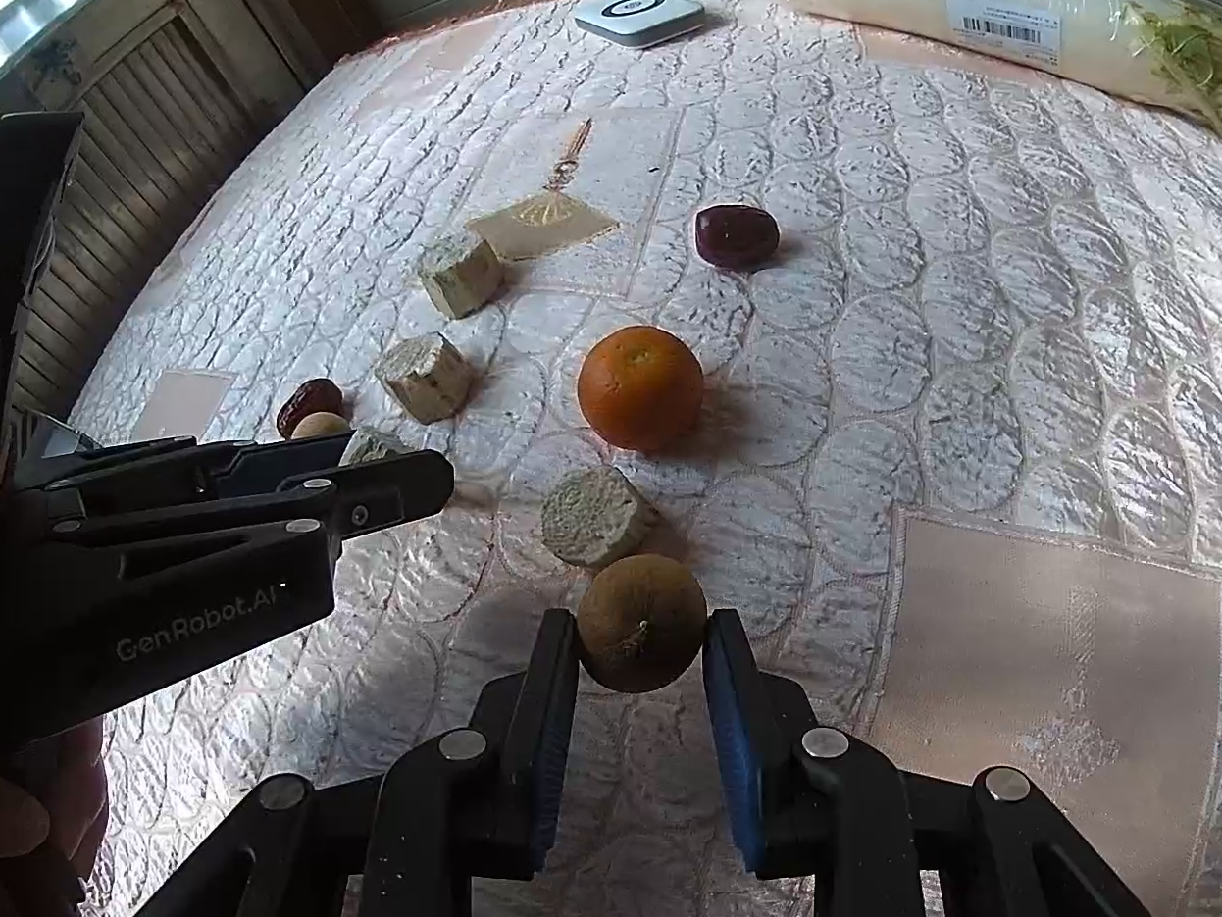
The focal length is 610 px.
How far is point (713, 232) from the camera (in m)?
0.185
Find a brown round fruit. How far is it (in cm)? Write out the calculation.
Position in the image: (642, 624)
Edges: (633, 555), (651, 691)
Span in the image = √((651 - 633)² + (691 - 555)²) = 137 px
Physical span ≈ 2.7 cm
Depth = focal length × physical span / span in the image = 610 × 2.7 / 137 = 12.0 cm
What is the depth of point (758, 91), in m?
0.248
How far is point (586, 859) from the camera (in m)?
0.123
